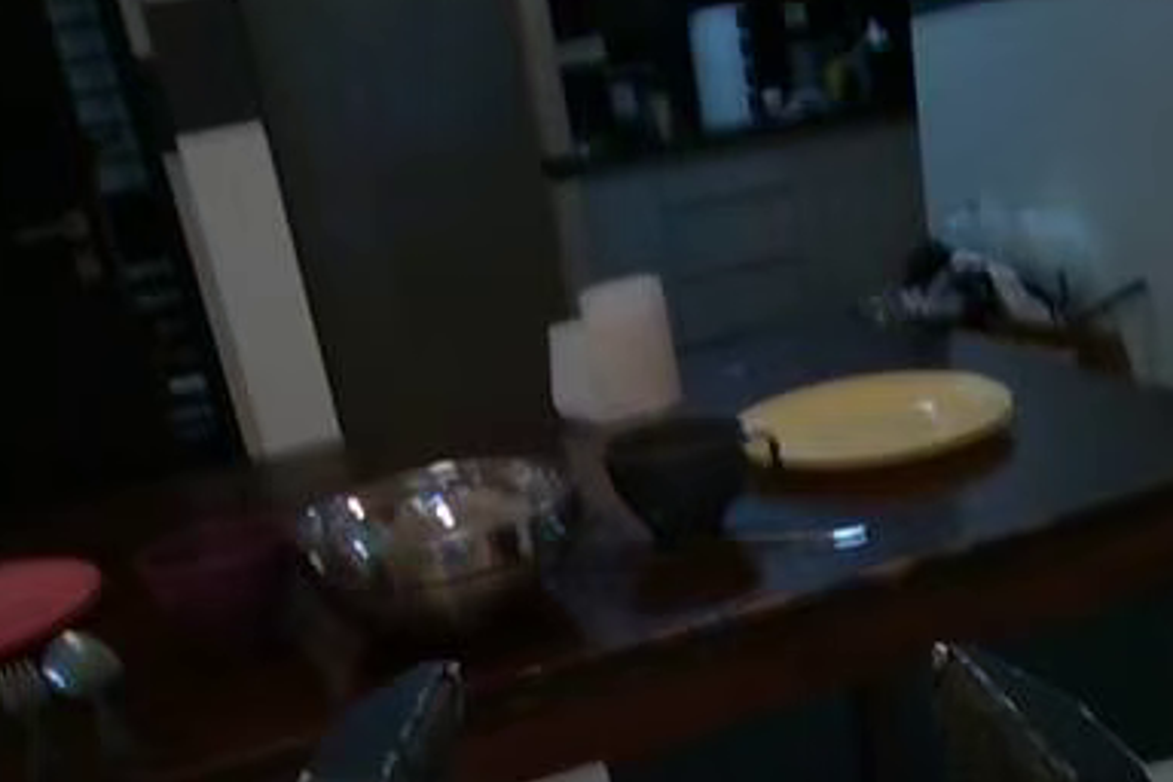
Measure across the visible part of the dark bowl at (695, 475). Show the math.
Real size ≈ 8.0 cm
Edge pixels: (622, 494), (749, 462)
Size in the image = √((749 − 622)² + (494 − 462)²) = 131 px
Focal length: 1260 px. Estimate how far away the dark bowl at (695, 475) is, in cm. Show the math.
Distance from the camera = focal length × real size ÷ size in the image = 1260 × 8.0 ÷ 131 = 76.9 cm
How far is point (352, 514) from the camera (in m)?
0.78
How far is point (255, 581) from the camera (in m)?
0.74
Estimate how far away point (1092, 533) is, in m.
0.71
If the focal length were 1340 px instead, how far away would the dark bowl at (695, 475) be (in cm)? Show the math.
Distance from the camera = focal length × real size ÷ size in the image = 1340 × 8.0 ÷ 131 = 81.8 cm
